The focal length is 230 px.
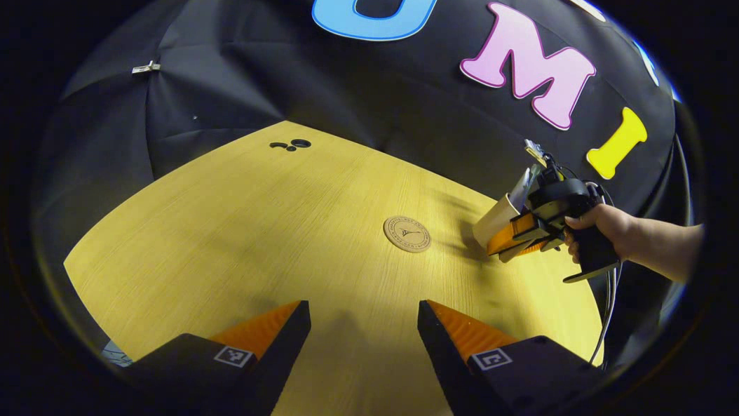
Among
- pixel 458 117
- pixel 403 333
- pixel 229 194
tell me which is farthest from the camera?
pixel 458 117

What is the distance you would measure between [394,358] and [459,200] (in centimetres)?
45.8

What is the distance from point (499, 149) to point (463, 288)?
1.451ft

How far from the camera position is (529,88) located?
372 millimetres

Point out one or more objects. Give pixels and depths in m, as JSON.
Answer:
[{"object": "yellow wood-grain counter", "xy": [235, 229], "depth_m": 0.262}, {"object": "beige cup", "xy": [497, 219], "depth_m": 0.344}, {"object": "round cork coaster", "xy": [407, 233], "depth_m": 0.372}]

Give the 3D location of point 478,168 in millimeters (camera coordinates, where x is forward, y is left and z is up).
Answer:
(586, -315, 128)

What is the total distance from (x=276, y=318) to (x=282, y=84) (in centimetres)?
62.4

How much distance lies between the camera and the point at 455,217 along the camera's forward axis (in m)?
0.471

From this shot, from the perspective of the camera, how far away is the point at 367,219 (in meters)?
0.374

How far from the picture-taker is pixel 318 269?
262 mm

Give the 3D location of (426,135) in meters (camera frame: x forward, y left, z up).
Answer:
(0.557, -0.153, 0.218)

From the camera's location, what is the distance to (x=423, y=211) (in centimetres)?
44.8

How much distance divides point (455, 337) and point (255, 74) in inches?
28.32

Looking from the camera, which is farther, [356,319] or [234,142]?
[234,142]

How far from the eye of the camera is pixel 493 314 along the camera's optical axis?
26.7 centimetres

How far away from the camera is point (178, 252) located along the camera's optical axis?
0.194 m

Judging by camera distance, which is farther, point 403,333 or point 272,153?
point 272,153

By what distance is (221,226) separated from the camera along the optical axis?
25.5 centimetres
